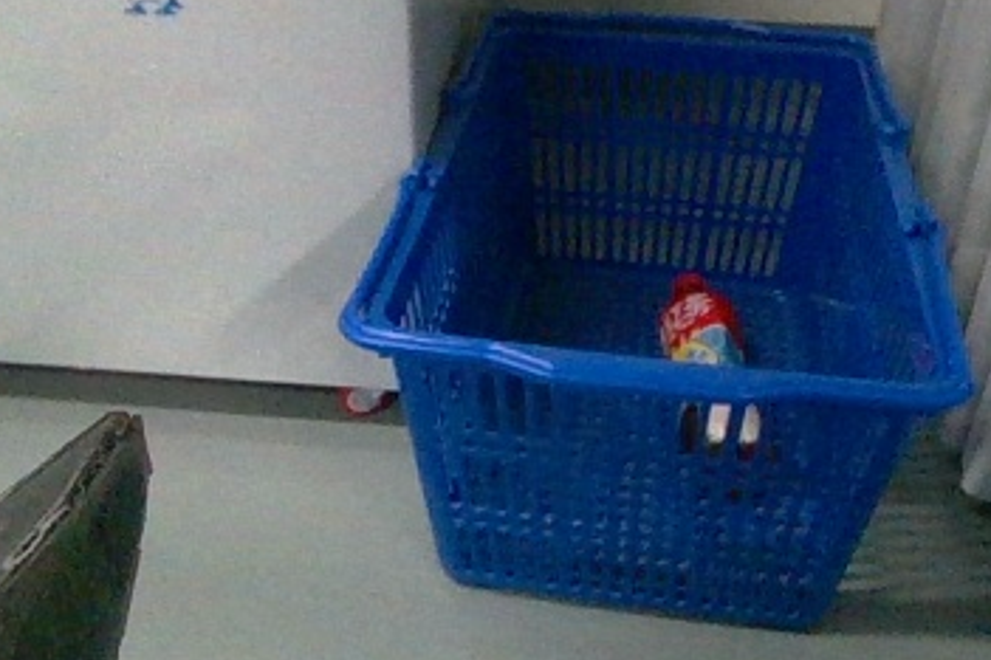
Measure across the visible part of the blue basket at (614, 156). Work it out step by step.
True size ≈ 33.5 cm
Edge pixels: (360, 284), (961, 344)
Size in the image = √((961 - 360)² + (344 - 284)²) = 604 px
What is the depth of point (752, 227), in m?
1.00
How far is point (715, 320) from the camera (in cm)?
87.4
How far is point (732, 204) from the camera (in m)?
0.99
